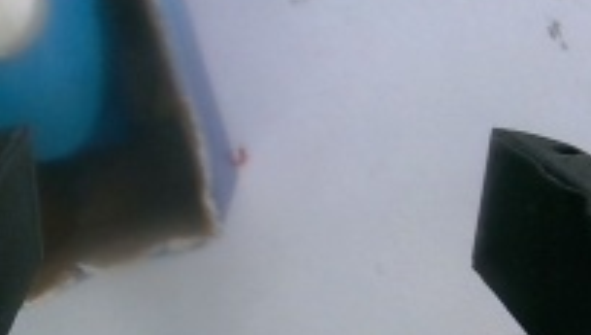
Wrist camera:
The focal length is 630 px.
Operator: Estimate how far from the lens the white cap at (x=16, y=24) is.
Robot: It's 162 millimeters away.
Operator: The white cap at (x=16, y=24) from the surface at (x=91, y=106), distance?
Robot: Roughly 46 millimeters in a straight line.
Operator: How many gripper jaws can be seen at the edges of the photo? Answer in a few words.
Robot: Two jaws
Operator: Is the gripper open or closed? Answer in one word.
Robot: Open
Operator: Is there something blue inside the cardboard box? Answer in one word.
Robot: Yes
